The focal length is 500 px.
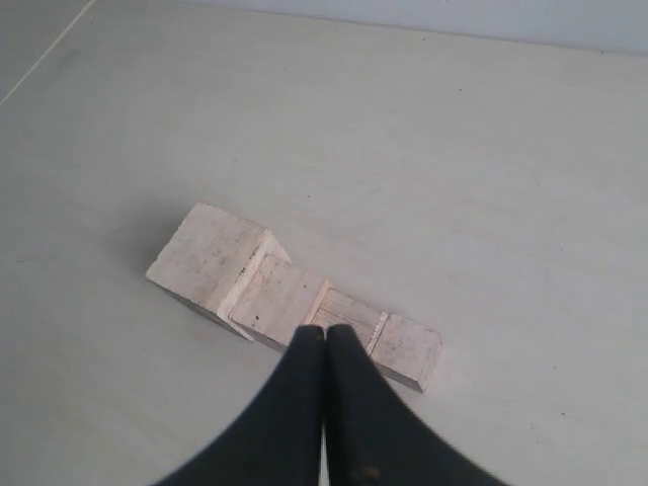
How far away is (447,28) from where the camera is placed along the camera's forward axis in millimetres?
565

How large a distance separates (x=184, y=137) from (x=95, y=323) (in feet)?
0.766

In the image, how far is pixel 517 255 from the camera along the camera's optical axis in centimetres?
41.7

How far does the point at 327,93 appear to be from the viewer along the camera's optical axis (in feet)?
1.868

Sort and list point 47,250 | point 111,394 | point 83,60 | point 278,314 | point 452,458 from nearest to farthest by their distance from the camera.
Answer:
point 452,458
point 278,314
point 111,394
point 47,250
point 83,60

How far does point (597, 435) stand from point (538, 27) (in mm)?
381

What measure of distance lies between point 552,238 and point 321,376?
373 millimetres

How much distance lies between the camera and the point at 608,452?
0.334 metres

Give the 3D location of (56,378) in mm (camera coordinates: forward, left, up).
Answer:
(487, 257, -149)

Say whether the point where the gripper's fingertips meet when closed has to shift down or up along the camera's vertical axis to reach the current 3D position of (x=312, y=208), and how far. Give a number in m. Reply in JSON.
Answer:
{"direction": "up", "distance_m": 0.048}

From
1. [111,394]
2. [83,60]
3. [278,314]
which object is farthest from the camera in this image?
[83,60]

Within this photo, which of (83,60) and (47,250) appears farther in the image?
(83,60)

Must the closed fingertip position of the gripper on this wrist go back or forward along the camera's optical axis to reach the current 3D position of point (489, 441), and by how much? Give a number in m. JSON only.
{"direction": "forward", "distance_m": 0.237}

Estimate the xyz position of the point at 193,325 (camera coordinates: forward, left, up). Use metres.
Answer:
(0.472, 0.121, -0.096)

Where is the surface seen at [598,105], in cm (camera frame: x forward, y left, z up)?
(46.7, -25.6, 11.0)

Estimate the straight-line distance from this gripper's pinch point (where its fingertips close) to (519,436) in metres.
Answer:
0.296

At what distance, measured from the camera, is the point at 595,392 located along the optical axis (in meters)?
0.354

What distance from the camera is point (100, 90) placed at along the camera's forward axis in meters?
0.692

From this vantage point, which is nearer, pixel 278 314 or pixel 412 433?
pixel 412 433

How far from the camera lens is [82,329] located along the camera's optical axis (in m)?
0.507

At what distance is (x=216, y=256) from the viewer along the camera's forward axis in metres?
0.402

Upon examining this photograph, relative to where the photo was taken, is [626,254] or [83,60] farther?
[83,60]

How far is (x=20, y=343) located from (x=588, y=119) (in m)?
0.599

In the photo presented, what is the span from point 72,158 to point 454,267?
1.616ft

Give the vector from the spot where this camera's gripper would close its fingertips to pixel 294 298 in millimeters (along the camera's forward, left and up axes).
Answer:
(265, 21, -25)

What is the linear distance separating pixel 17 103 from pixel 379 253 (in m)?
0.603

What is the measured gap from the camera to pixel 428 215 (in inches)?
18.04
